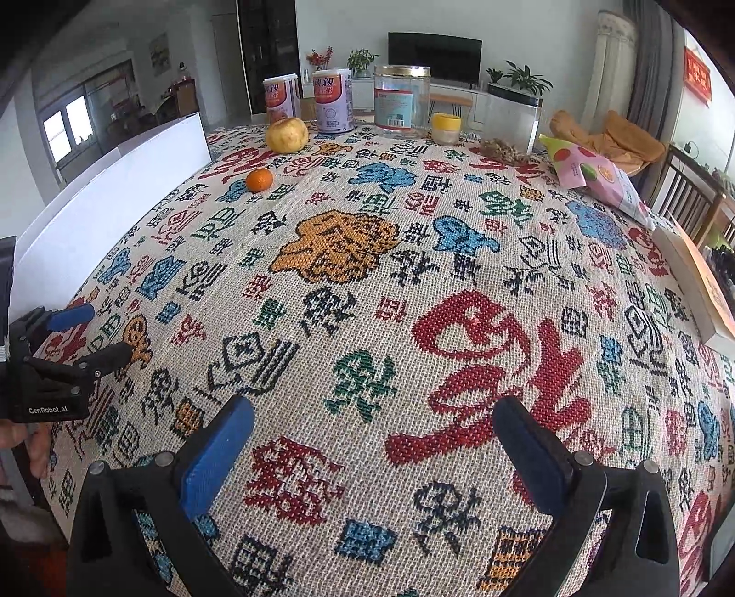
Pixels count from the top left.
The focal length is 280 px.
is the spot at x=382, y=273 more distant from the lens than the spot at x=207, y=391 yes
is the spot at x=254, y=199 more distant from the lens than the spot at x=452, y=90 no
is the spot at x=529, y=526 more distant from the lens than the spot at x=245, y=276 no
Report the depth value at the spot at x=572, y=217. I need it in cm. Depth: 24.5 cm.
